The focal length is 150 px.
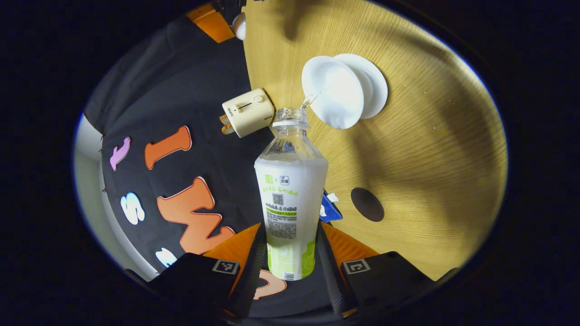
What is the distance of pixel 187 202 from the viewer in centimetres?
46.1

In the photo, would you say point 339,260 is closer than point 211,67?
Yes

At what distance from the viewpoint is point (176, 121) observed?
0.475m

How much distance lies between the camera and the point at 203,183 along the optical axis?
501 millimetres

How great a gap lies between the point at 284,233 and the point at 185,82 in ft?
2.875

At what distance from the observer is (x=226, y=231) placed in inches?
19.41

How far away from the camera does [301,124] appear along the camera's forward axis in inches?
4.40

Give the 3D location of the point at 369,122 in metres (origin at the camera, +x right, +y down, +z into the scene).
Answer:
(0.113, -0.071, 0.173)

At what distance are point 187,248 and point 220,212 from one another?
0.906 feet

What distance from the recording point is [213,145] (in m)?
0.537

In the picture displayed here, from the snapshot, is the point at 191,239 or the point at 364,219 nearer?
the point at 364,219

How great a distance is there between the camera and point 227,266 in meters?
0.061

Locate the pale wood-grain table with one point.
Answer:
(430, 149)

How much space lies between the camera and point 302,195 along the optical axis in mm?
99

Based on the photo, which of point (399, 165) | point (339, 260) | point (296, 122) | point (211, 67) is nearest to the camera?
point (339, 260)

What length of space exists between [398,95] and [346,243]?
17.9 cm

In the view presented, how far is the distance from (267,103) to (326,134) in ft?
0.879

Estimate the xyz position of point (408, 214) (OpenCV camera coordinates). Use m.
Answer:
(0.206, 0.095, 0.173)
